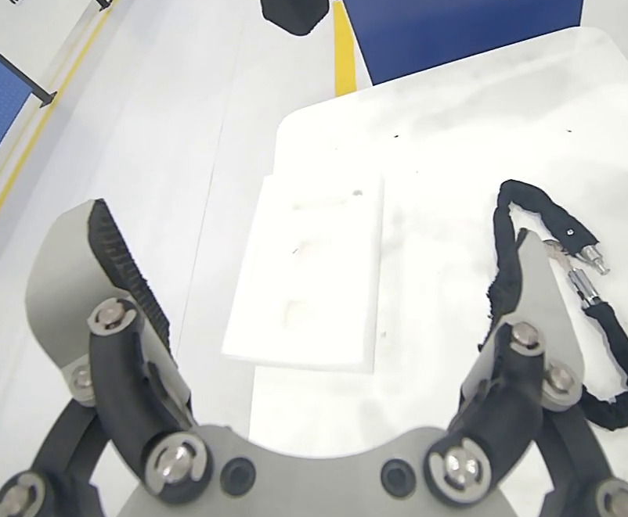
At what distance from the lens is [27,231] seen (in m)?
2.164

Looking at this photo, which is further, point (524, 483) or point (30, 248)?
point (30, 248)

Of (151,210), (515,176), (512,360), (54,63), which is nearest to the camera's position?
(512,360)

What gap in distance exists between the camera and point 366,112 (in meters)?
0.668

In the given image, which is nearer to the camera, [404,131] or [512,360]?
[512,360]

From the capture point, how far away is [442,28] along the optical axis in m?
0.640

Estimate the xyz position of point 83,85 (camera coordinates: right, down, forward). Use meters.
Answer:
(-1.824, -1.353, 2.798)

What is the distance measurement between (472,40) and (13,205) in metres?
2.842

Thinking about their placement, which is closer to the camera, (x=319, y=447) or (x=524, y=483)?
(x=524, y=483)

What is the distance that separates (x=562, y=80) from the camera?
1.741ft

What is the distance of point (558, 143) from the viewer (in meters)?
0.495

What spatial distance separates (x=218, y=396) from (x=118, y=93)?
2276 millimetres

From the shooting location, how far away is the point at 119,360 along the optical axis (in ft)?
0.261

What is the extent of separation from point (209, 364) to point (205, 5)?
8.564 feet

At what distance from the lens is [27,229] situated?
218.7 cm

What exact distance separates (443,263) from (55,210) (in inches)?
93.07

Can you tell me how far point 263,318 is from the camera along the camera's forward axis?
1.709 feet

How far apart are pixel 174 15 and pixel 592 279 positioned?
3.339m

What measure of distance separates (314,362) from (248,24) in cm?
240.6

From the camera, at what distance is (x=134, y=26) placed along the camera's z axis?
2943 millimetres

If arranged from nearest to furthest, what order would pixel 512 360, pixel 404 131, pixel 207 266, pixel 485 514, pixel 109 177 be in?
pixel 485 514 → pixel 512 360 → pixel 404 131 → pixel 207 266 → pixel 109 177

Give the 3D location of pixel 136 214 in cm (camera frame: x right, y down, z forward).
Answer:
(-86.2, -21.2, 181.8)

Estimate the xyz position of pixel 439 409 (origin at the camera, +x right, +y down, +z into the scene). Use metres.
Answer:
(0.138, 0.165, 0.424)
